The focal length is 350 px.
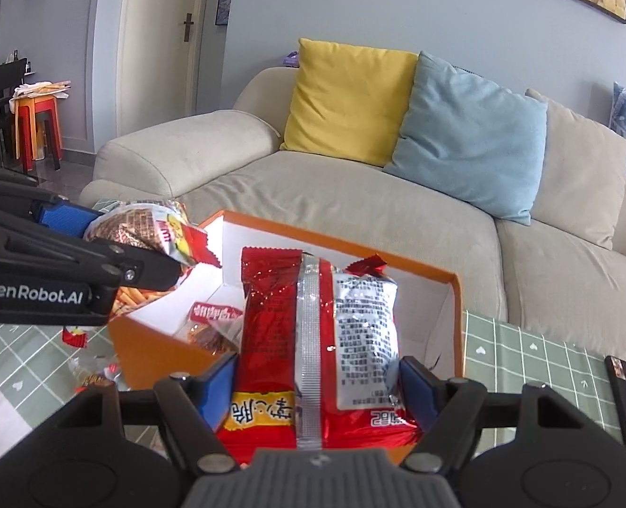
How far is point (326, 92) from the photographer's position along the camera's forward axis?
3.372ft

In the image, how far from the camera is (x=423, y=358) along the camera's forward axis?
40.3cm

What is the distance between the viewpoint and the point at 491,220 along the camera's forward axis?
2.775 ft

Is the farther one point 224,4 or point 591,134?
point 224,4

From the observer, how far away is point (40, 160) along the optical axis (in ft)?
6.561

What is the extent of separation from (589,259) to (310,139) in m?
0.882

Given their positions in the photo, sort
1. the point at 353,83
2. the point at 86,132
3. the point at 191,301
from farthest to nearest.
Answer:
1. the point at 86,132
2. the point at 353,83
3. the point at 191,301

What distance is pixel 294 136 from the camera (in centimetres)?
109.0

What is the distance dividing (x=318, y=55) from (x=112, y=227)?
106.8cm

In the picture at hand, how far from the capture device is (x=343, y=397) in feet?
0.376

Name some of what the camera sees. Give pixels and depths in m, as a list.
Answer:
- green checked tablecloth (538,361): 0.417 m
- red foil bag (317,333): 0.130 m
- orange box (456,309): 0.326 m

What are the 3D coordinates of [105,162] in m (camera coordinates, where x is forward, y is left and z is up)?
(0.786, 0.537, 0.246)

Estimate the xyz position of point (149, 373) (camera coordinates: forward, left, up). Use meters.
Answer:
(0.270, 0.142, -0.101)

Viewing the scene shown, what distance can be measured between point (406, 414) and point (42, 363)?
403 millimetres

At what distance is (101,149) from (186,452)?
963 mm

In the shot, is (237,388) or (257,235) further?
(257,235)

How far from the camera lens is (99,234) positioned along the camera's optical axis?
0.145 meters

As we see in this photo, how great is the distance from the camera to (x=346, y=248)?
398mm
